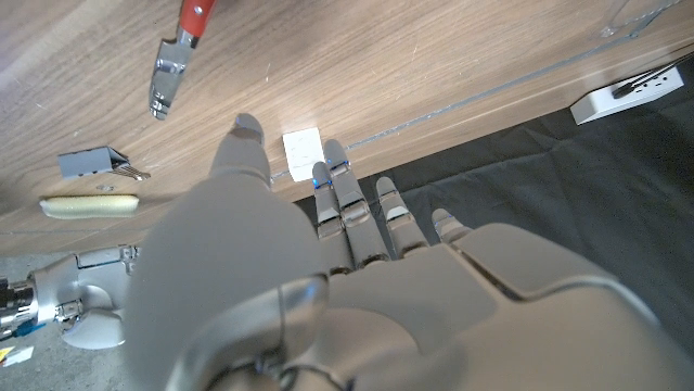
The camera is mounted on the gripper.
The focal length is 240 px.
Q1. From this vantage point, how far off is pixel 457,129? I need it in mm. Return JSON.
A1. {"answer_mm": 525}

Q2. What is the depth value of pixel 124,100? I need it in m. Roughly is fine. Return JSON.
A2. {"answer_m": 0.23}

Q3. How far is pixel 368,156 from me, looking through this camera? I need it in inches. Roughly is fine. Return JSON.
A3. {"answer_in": 22}

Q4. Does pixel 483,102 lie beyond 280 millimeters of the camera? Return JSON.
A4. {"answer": true}

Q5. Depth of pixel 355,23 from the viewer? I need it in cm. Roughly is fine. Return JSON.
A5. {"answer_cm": 20}

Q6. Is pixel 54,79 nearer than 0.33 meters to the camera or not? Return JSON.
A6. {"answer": true}

